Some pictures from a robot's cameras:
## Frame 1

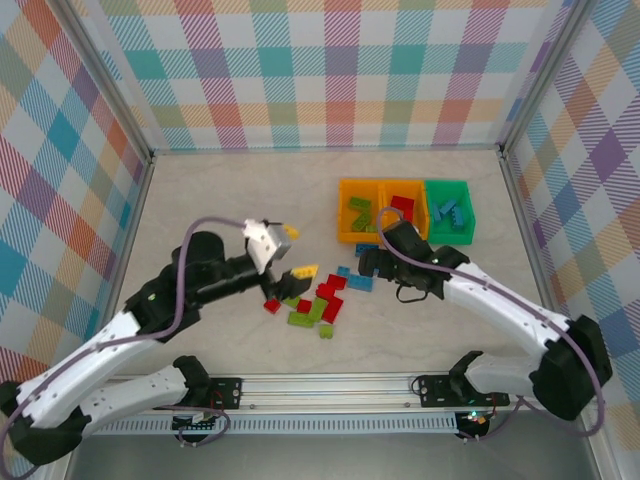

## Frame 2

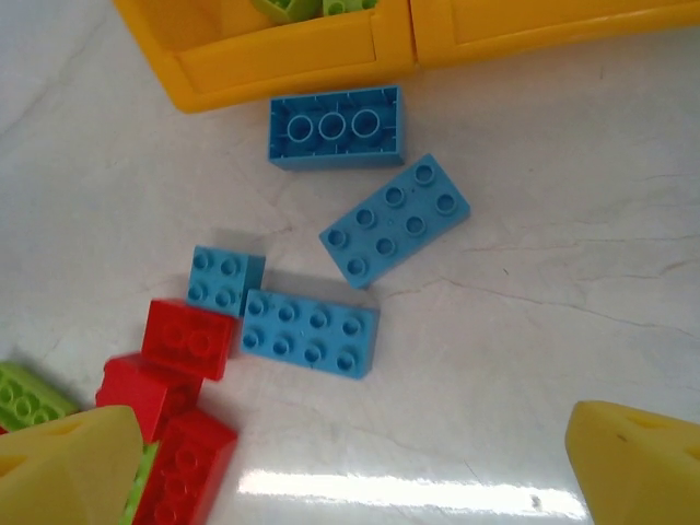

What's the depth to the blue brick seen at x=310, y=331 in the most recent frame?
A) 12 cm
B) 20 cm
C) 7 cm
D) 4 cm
B

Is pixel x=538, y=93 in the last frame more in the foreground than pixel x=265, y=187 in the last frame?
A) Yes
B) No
A

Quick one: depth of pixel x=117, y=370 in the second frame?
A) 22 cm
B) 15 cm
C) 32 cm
A

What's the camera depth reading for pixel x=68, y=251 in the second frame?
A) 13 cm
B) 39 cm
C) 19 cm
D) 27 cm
D

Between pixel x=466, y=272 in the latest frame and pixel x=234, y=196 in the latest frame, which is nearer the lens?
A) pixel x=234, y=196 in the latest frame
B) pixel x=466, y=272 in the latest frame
B

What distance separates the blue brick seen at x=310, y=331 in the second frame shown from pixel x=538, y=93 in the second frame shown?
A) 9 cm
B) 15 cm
B

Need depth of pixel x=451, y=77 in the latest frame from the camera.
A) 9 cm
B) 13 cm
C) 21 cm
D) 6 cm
C

